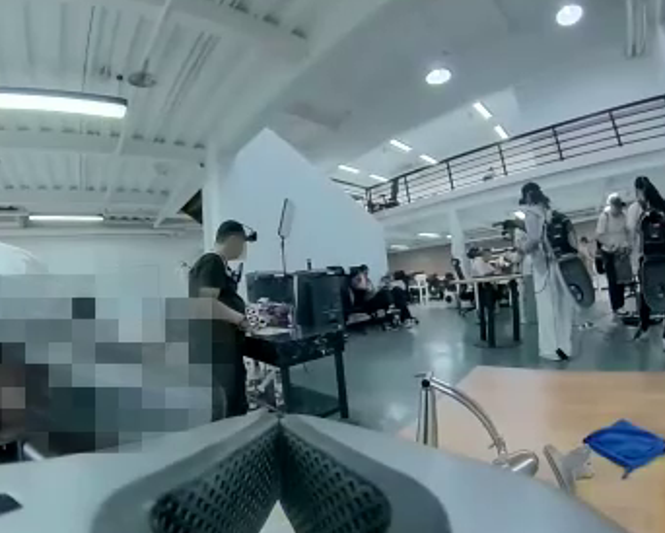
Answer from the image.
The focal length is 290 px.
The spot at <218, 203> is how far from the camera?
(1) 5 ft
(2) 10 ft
2
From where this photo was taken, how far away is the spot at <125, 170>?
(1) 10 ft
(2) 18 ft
1
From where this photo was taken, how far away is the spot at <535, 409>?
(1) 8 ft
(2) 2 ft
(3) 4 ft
2
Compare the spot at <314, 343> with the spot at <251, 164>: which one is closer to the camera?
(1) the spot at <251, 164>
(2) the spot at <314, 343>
2
